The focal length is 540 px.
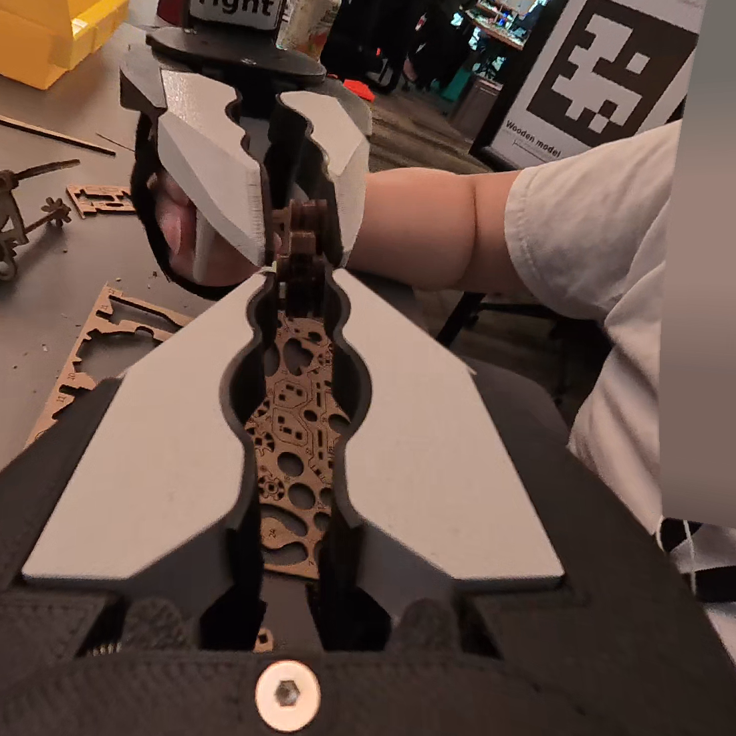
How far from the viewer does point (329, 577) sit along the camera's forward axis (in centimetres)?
22.0

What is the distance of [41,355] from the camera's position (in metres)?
0.228

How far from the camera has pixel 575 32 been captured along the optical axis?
70.6cm

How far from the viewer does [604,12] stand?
2.231 feet

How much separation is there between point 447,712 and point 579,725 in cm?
1.2

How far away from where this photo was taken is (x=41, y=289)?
25.2cm

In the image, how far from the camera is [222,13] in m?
0.217

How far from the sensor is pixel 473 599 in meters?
0.067

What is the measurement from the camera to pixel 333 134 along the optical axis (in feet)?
0.558

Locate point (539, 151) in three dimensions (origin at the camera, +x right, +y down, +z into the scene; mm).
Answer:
(237, -313, 776)

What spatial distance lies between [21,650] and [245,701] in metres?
0.026

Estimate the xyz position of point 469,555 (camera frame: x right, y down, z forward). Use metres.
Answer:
(0.012, 0.022, 0.071)

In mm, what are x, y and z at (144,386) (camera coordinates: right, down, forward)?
(-39, 3, 90)

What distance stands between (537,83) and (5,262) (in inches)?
29.23

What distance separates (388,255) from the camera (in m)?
0.407
